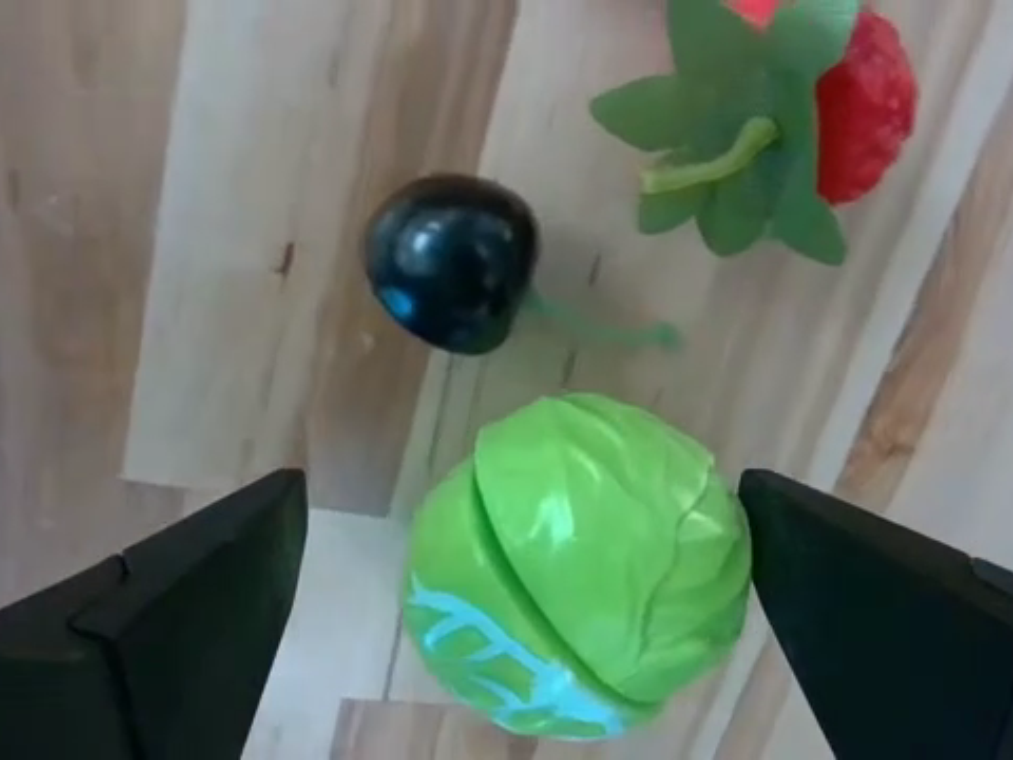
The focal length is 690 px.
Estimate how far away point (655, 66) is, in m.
0.102
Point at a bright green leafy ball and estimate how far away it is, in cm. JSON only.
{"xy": [581, 552], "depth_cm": 8.5}
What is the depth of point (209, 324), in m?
0.101
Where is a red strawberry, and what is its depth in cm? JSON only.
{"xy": [866, 87], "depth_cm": 8.1}
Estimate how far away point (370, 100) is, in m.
0.096
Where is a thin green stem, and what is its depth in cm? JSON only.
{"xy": [665, 178], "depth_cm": 8.2}
